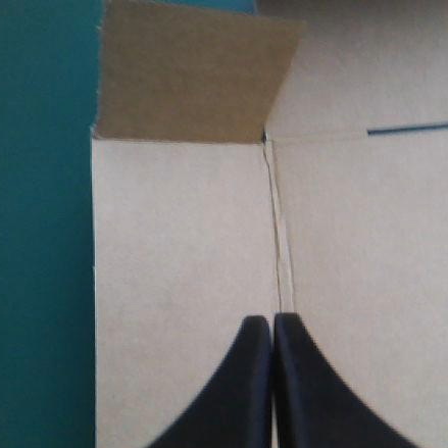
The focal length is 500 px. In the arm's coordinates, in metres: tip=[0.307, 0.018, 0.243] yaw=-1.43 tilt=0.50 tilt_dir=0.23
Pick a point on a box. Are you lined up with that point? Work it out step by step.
Box: pixel (408, 208)
Going straight down, the gripper lands at: (284, 312)
Gap right in the image ≈ 0.075 m
Gap up in the image ≈ 0.059 m
Image right, in the arm's axes = (cos(yaw), sin(yaw)) = (cos(-1.43), sin(-1.43)) = (0.140, -0.990)
Image up, in the arm's axes = (-sin(yaw), cos(yaw)) = (0.990, 0.140)
Move = gap right · image right + gap up · image up = 0.075 · (0.140, -0.990) + 0.059 · (0.990, 0.140) = (0.069, -0.066) m
Target = tip + move = (0.307, 0.018) + (0.069, -0.066) = (0.376, -0.048) m
Distance to move = √(0.069² + (-0.066)²) = 0.095 m
Lined up (within 0.02 m)? 0.095 ≥ 0.02, so no
